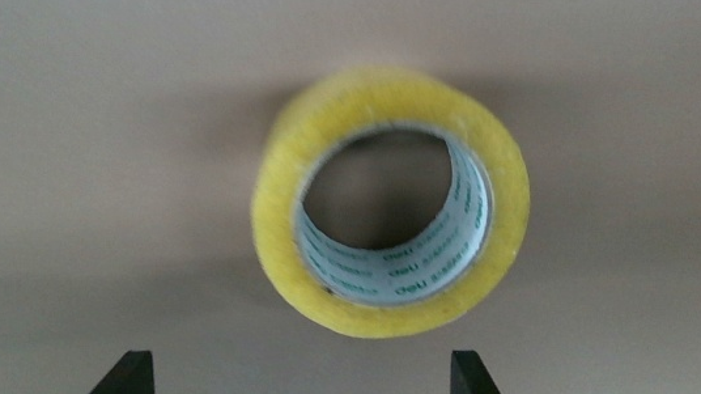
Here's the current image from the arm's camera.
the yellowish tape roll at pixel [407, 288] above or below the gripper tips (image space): Above
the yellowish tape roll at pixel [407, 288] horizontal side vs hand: Right
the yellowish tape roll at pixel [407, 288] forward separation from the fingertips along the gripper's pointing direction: 6 centimetres
